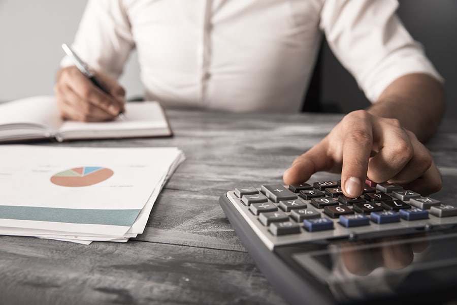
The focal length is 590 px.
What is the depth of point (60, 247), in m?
0.388
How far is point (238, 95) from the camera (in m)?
0.933
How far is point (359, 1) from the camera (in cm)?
80.9
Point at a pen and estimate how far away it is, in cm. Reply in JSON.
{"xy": [87, 72], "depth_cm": 71.9}
